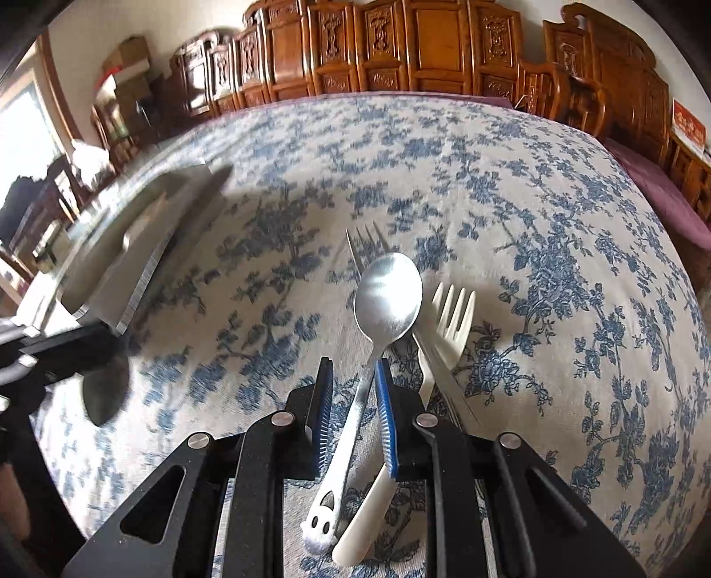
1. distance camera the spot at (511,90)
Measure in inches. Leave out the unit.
27.7
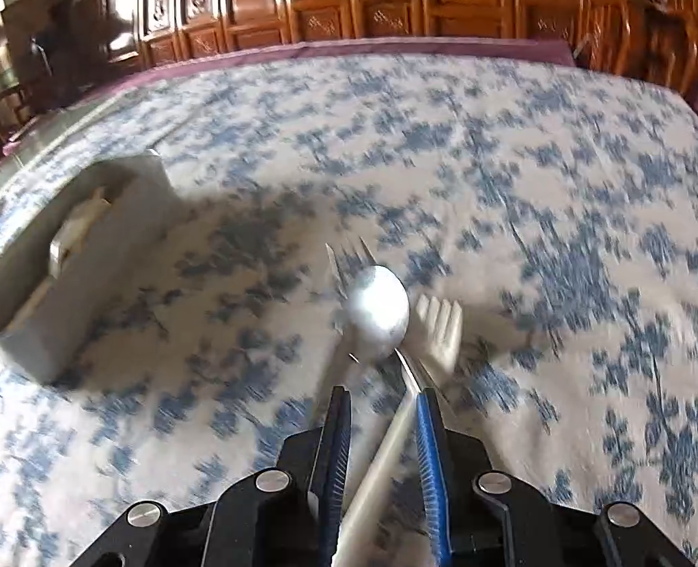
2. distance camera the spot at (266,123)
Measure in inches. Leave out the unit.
18.0
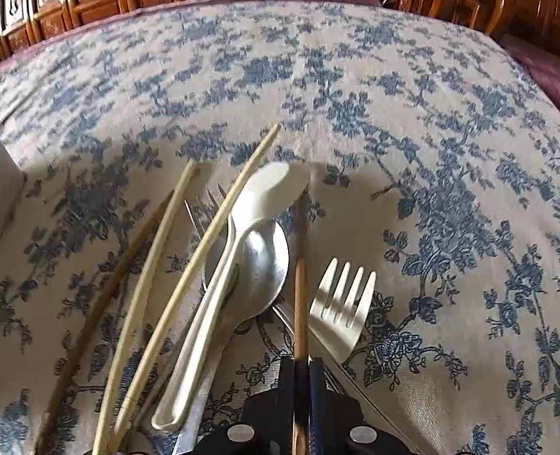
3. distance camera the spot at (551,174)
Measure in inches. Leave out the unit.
8.5
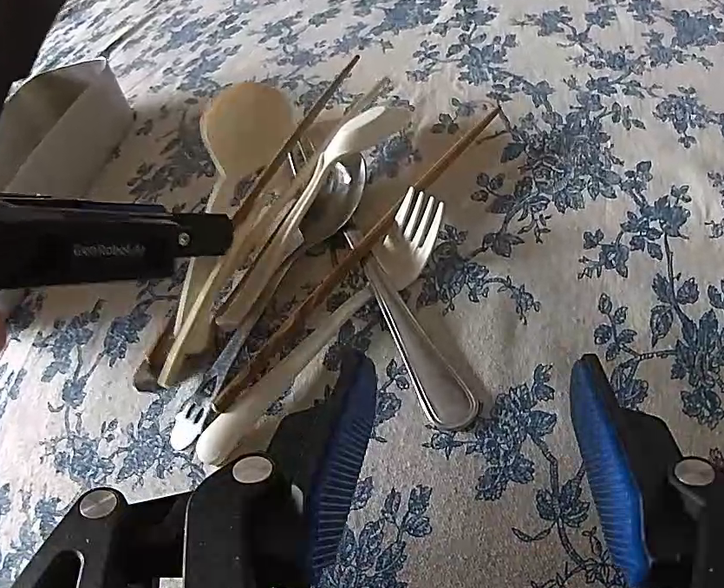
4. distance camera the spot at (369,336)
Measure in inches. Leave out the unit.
8.8
